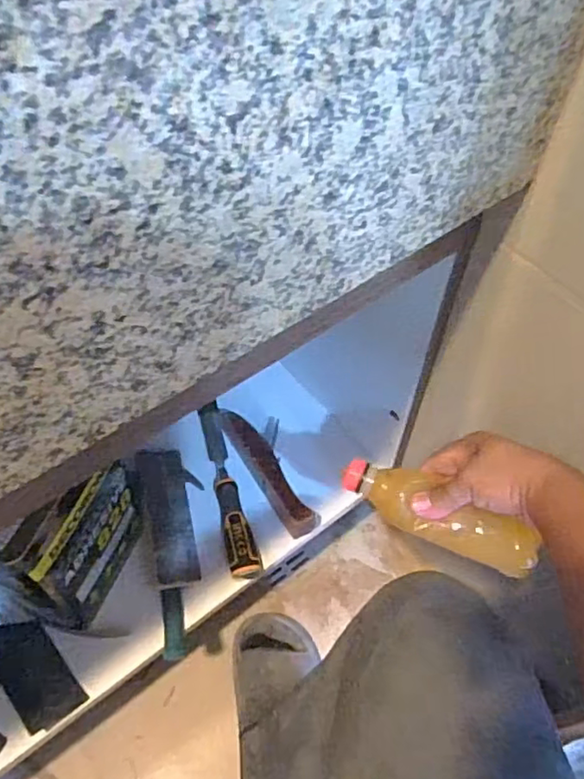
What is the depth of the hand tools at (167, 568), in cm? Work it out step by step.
Edge pixels: (147, 449), (180, 659)
True size ≈ 26.8 cm
Size in the image = √((180 - 147)² + (659 - 449)²) = 213 px
Focal length ≈ 610 px
Depth = focal length · true size / size in the image = 610 · 26.8 / 213 = 76.8 cm
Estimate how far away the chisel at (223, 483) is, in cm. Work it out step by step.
Edge pixels: (200, 409), (249, 580)
True size ≈ 24.3 cm
Size in the image = √((249 - 200)² + (580 - 409)²) = 178 px
Depth = focal length · true size / size in the image = 610 · 24.3 / 178 = 83.3 cm
